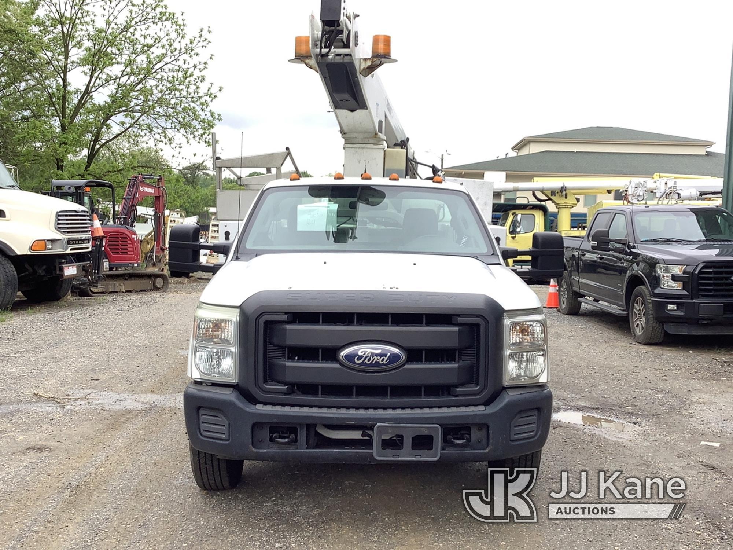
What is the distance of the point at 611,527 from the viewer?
3.74 meters

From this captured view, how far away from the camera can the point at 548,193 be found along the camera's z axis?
19828mm

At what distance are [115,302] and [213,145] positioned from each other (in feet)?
15.2

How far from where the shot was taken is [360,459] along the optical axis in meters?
3.45

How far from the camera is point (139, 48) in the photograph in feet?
77.3

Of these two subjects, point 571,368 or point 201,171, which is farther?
point 201,171

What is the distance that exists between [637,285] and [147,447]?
7.29m

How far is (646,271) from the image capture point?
30.0 feet

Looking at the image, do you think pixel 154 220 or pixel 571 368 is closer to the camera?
pixel 571 368

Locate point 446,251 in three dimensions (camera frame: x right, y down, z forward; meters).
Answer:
(0.54, -0.16, 4.61)

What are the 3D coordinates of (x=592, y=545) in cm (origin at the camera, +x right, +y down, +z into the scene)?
(117, 140, 353)

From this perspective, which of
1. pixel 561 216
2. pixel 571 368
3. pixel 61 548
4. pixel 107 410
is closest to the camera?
pixel 61 548

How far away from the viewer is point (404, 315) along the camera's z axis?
346 centimetres

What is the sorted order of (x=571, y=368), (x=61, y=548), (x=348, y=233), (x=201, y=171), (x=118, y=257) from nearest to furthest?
1. (x=61, y=548)
2. (x=348, y=233)
3. (x=571, y=368)
4. (x=118, y=257)
5. (x=201, y=171)

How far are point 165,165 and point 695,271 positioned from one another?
68.8 ft

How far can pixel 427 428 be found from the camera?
3.37 metres

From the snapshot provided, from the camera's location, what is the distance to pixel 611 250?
10344mm

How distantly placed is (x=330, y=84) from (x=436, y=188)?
4546 mm

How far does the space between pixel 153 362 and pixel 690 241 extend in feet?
24.4

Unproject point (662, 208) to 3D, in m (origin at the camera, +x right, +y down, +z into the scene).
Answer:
(4.43, -1.00, 10.20)

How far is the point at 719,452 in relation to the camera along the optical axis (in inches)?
198

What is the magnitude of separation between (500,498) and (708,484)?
1.44m

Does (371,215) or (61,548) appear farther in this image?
(371,215)
